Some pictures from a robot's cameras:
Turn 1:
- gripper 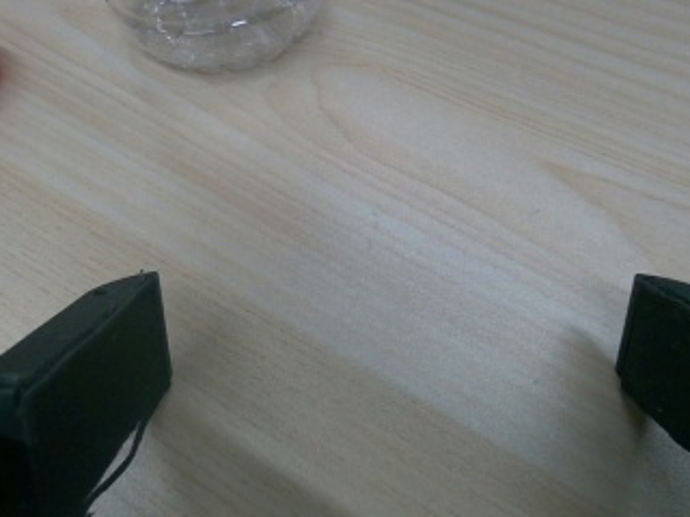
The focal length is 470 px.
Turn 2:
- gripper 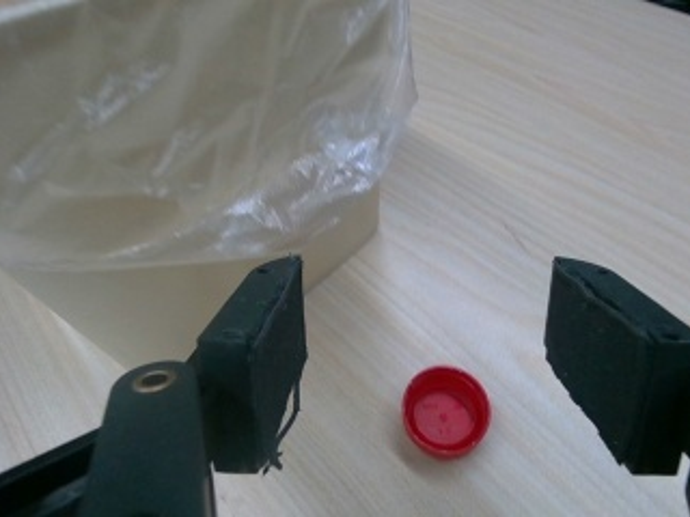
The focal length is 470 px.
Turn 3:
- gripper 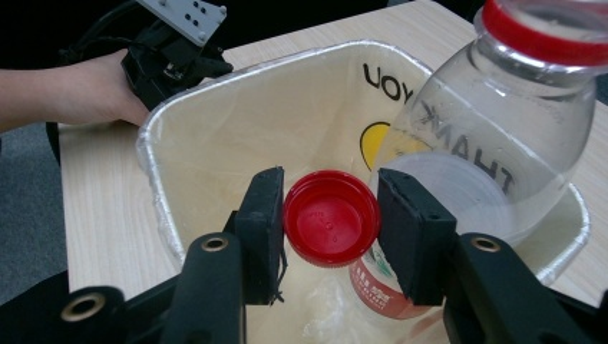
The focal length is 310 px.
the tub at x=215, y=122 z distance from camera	18.5 centimetres
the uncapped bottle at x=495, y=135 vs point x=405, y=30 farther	point x=405, y=30
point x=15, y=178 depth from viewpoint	105.4 centimetres
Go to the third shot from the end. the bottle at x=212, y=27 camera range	14.7 centimetres
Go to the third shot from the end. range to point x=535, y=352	9.8 centimetres
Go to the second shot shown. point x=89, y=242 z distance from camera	12.5 centimetres
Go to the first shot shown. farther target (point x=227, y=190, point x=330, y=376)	point x=227, y=190
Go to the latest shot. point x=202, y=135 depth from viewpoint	18.2 centimetres
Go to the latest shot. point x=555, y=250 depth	11.8 centimetres
